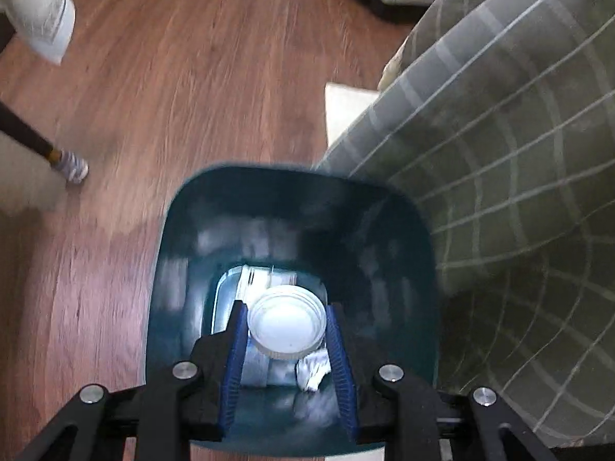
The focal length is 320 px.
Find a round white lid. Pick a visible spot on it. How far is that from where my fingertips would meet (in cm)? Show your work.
Where the fingertips would meet: pixel (285, 313), depth ≈ 13.1 cm
Round white lid: pixel (286, 328), depth ≈ 12.0 cm
Ahead = object depth − fingertip depth = 12.0 − 13.1 = -1.1 cm
Right of the fingertips ≈ 0.0 cm
Down from the fingertips ≈ 0.3 cm
Total distance = √(ahead² + right² + down²) = √((-1.1)² + 0.0² + 0.3²) = 1.1 cm
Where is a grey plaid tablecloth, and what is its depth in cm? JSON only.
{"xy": [549, 172], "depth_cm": 12.6}
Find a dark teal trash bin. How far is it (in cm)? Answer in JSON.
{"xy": [180, 292], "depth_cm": 27.6}
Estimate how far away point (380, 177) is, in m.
0.274
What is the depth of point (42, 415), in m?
0.366
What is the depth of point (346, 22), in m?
0.798
